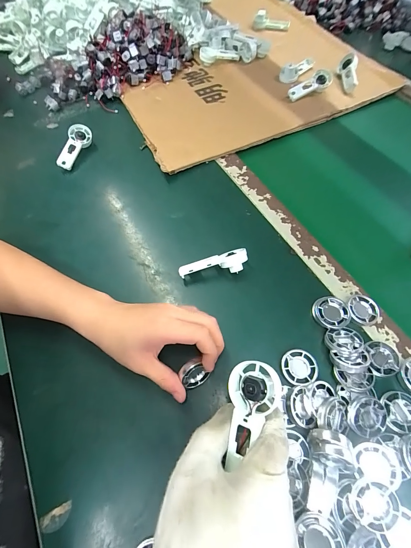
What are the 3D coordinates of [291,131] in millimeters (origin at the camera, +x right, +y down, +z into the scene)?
(169, -280, 529)

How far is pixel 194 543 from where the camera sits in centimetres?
15.4

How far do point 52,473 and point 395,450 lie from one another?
34.3 centimetres

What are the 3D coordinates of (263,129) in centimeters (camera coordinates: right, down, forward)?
(11.0, -27.5, 51.3)

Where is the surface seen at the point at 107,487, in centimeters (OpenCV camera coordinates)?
(-9.8, 21.4, 27.0)

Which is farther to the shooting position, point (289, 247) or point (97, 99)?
point (97, 99)

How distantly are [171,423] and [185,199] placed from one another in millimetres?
321

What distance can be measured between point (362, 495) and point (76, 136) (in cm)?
65.8

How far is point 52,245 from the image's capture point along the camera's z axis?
416 mm

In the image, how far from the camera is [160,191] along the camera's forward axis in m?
0.46

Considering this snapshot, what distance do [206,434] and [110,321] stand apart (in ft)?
0.49

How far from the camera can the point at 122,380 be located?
12.54 inches

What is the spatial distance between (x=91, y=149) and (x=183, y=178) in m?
0.21

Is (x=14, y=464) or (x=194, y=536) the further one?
(x=14, y=464)

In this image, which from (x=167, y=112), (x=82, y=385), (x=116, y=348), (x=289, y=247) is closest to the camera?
(x=116, y=348)

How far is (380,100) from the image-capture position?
56.9 cm

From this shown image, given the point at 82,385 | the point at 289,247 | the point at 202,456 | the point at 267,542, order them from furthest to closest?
the point at 289,247
the point at 82,385
the point at 202,456
the point at 267,542

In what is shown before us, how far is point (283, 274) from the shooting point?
1.231 feet

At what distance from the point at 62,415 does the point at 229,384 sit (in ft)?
0.69

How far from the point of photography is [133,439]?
290 millimetres

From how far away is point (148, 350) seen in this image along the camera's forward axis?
0.893 feet

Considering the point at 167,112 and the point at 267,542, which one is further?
the point at 167,112

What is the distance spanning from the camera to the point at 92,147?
52.9 cm
